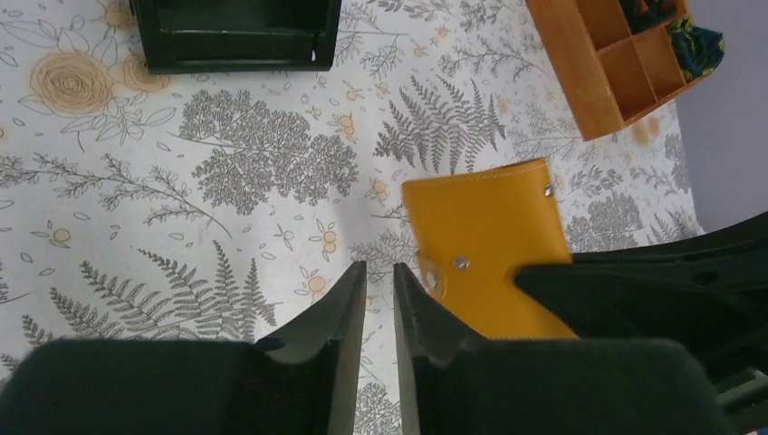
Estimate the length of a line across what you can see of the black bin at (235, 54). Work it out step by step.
Real size ≈ 11.9 cm
Opposite edges: (140, 37), (336, 37)
Size in the image = 336 - 140 = 196 px
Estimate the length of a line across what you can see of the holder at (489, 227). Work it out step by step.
Real size ≈ 8.3 cm
Opposite edges: (421, 271), (568, 245)
Size in the image = √((568 - 421)² + (271 - 245)²) = 149 px
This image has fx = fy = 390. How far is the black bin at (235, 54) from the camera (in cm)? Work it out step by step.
Depth = focal length · real size / size in the image = 390 · 11.9 / 196 = 23.7 cm
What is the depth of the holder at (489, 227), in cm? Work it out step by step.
Depth = focal length · real size / size in the image = 390 · 8.3 / 149 = 21.7 cm
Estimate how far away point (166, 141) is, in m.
0.254
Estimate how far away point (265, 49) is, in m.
0.256
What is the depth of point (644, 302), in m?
0.177
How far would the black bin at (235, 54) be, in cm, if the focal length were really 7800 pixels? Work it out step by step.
Depth = focal length · real size / size in the image = 7800 · 11.9 / 196 = 473.6 cm
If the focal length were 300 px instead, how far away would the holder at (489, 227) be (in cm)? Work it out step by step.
Depth = focal length · real size / size in the image = 300 · 8.3 / 149 = 16.7 cm
